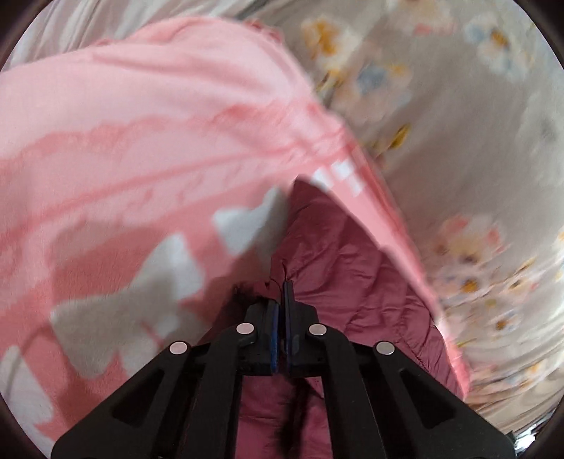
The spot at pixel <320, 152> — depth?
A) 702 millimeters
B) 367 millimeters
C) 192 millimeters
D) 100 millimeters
B

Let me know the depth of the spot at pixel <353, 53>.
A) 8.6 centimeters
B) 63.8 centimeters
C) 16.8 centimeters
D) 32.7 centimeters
D

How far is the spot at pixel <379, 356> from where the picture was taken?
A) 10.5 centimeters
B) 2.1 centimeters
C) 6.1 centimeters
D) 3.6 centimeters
C

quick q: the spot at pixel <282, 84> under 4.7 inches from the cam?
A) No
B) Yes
A

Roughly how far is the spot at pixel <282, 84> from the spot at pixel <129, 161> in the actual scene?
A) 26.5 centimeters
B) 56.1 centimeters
A

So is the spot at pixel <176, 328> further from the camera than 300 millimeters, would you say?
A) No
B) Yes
A

